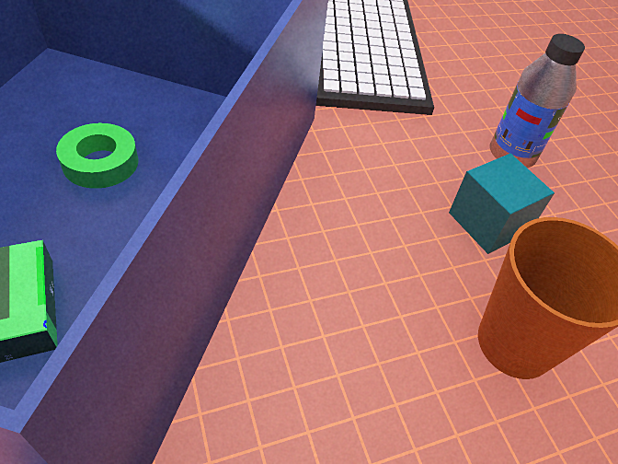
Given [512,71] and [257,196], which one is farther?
[512,71]

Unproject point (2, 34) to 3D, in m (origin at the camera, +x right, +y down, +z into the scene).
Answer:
(-0.287, -0.185, 0.525)

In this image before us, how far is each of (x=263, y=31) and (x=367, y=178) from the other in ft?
0.541

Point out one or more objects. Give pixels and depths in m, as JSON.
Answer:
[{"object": "bottle", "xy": [539, 101], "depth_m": 0.482}, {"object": "cube", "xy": [498, 201], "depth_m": 0.431}, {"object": "cup", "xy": [563, 283], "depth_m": 0.389}]

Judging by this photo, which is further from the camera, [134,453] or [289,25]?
[289,25]

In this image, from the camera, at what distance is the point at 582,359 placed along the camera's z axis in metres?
0.406

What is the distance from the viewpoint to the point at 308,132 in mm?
548

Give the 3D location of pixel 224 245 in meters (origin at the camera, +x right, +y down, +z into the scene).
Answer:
(-0.055, 0.009, 0.358)

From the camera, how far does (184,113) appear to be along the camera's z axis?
54.3cm

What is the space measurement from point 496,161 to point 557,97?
87mm

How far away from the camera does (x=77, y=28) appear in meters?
0.558

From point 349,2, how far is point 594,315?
0.505 meters

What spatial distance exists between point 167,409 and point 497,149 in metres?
0.400

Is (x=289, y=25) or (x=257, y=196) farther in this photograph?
(x=257, y=196)

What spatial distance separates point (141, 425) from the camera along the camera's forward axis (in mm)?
296

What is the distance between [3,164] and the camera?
18.85 inches

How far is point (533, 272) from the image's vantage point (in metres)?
0.394

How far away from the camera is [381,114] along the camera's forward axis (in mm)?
577
